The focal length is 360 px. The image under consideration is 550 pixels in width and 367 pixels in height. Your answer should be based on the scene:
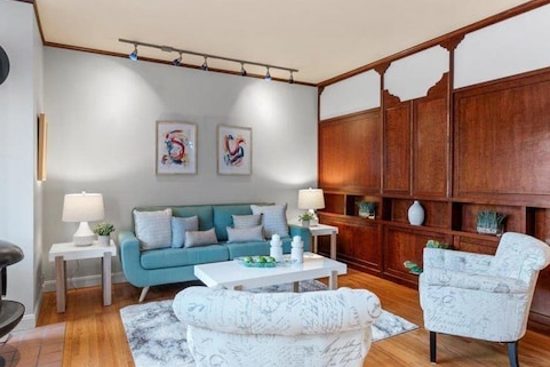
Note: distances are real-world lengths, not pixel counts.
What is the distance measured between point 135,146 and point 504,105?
3.96 m

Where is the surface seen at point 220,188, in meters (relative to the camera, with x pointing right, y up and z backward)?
(-0.75, -0.06, -4.95)

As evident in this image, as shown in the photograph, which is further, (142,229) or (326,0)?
(142,229)

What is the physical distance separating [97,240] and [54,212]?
2.16 ft

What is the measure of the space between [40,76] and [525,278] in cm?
447

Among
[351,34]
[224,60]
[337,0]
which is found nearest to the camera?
[337,0]

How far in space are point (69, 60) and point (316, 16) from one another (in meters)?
2.80

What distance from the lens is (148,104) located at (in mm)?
4471

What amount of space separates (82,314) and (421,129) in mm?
3891

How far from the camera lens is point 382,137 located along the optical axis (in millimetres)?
4501

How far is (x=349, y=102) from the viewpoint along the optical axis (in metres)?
5.11

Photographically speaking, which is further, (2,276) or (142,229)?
(142,229)

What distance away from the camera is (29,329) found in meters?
2.99

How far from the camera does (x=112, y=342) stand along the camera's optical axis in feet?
9.14

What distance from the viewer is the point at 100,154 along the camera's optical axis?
4.24m

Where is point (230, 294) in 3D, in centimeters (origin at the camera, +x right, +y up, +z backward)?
(-17, -42, -138)

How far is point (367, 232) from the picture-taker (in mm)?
4756

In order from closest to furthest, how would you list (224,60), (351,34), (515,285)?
(515,285) < (351,34) < (224,60)

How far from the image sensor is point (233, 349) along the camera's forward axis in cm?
139

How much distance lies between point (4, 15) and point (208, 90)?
2.33m

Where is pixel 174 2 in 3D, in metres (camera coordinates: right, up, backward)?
(-0.85, 1.53, -3.02)

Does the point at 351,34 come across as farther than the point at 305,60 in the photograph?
No

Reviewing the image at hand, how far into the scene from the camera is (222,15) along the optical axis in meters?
3.26
